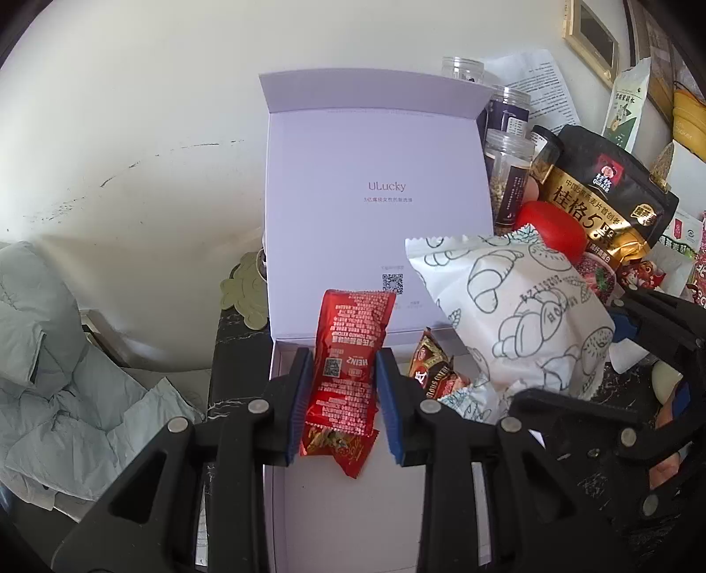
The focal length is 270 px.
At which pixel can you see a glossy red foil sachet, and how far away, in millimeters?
(349, 360), 123 millimeters

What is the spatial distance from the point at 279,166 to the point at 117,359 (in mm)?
741

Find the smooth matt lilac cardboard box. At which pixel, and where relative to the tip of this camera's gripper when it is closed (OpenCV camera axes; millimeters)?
(379, 212), offset (32, -98, 108)

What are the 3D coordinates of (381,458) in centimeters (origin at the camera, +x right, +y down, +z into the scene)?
(3.4, 15.9, 20.6)

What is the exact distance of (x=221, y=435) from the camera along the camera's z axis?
0.062 meters

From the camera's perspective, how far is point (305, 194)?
0.235 meters

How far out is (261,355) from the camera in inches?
11.62

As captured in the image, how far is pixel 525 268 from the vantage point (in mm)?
88

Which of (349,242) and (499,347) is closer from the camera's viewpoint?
(499,347)

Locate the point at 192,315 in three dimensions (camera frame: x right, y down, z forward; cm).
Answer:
(-32.3, 7.0, 50.7)

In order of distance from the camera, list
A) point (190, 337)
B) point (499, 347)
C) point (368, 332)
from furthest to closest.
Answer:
point (190, 337), point (368, 332), point (499, 347)

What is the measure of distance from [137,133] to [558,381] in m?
0.497

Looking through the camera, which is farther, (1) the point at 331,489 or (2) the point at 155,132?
(2) the point at 155,132

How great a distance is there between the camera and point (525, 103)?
0.235m

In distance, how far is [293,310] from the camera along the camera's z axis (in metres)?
0.240

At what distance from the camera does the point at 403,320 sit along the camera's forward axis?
0.246 m

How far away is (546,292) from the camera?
7.9 centimetres

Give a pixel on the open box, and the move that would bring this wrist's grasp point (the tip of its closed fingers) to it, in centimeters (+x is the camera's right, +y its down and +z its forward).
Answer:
(309, 506), offset (-2.9, 15.6, 3.9)

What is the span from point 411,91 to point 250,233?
0.315 m

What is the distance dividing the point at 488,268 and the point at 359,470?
201mm
